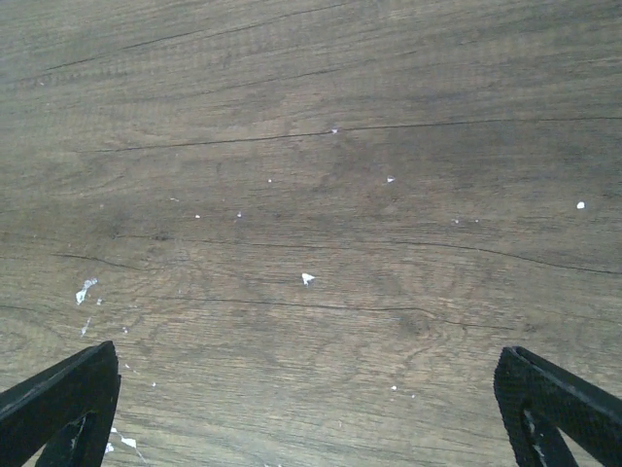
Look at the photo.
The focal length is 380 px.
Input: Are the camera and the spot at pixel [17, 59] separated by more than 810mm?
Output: no
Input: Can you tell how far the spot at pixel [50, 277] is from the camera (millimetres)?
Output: 298mm
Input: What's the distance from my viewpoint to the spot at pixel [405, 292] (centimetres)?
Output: 23.9cm
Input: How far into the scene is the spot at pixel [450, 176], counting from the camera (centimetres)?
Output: 24.8cm
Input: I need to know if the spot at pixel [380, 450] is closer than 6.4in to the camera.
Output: no
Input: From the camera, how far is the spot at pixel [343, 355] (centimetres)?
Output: 24.0cm
